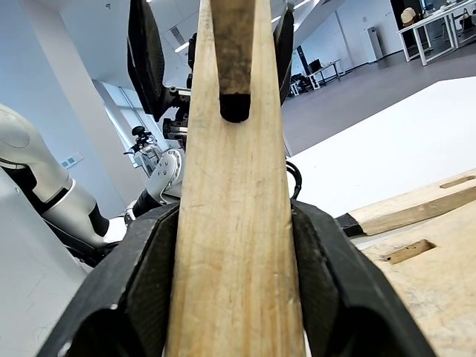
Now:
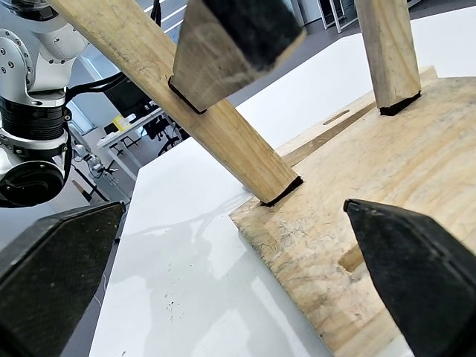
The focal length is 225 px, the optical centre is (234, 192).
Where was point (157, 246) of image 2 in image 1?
hidden
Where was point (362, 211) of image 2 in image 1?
on the gripper
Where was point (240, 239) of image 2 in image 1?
hidden
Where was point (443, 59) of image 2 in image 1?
out of view
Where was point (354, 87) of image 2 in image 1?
[468, 140]
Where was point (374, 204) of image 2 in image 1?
on the gripper
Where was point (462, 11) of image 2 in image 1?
out of view
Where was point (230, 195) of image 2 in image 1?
hidden
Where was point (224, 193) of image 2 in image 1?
hidden
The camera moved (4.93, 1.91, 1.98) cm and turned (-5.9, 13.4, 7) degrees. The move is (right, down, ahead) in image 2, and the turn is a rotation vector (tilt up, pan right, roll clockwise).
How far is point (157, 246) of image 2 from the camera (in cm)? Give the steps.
In image 1: hidden, so can't triangulate
Depth by eye: about 27.9 cm
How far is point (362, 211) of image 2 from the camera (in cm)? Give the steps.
In image 1: it moves with the camera, so can't triangulate
Depth by eye: about 8.2 cm
